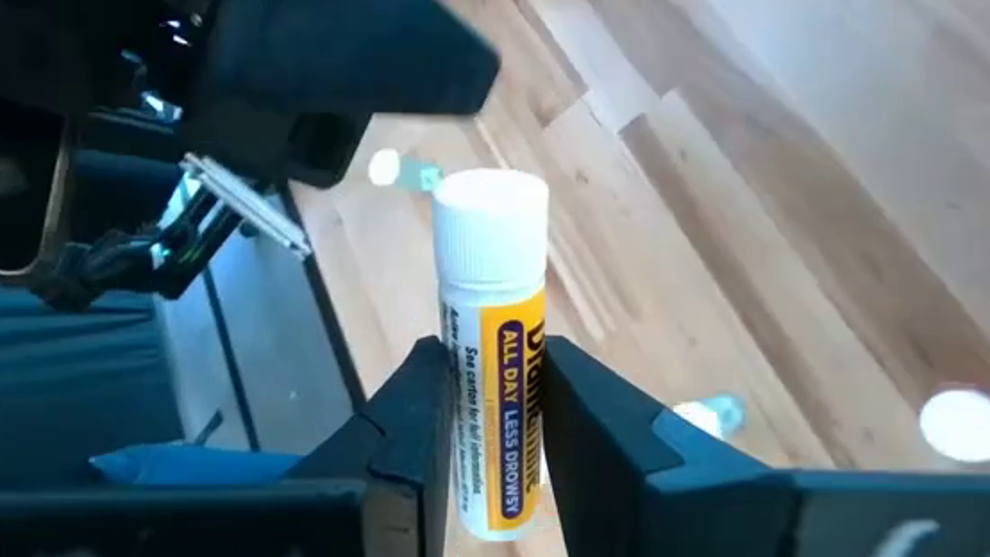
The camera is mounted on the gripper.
Measure the width of the white cap located at (488,229) from the image. Use millimetres.
Answer: 17 millimeters.
The yellow label located at (513,409) — depth in millimetres?
Answer: 98 millimeters.
The yellow label located at (513,409) to the white cap located at (488,229), how far in millimetres?
Answer: 33 millimeters.
